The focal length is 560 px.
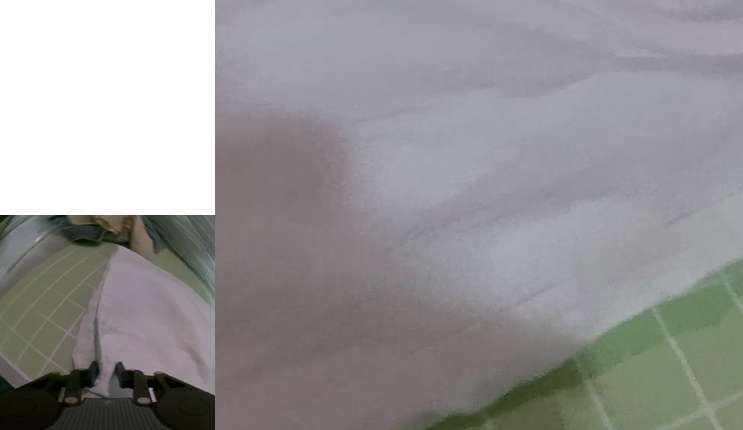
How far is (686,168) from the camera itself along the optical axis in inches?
8.69

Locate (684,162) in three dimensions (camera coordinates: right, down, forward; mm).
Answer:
(85, -24, 222)

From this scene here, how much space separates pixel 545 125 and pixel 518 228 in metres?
0.053

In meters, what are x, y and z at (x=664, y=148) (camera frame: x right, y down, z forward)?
(0.077, -0.029, 0.225)

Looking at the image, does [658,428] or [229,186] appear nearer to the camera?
[658,428]

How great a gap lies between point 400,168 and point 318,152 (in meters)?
0.036

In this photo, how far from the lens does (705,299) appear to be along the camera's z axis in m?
0.198

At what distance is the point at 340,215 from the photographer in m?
0.205

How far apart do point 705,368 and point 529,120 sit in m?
0.121

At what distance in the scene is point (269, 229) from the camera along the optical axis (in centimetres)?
20.0

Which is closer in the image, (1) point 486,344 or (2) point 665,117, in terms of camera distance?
(1) point 486,344

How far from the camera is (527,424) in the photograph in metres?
0.163

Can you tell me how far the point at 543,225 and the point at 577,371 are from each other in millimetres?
55

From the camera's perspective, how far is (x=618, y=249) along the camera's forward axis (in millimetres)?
199

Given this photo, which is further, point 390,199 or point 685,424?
point 390,199

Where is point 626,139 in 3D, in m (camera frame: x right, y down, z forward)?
(0.061, -0.033, 0.228)

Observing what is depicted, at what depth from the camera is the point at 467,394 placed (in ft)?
0.546

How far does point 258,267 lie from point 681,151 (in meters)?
0.173

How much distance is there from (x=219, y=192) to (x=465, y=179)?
0.100 m

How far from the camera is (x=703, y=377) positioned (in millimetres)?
176

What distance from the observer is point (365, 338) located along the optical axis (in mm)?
176
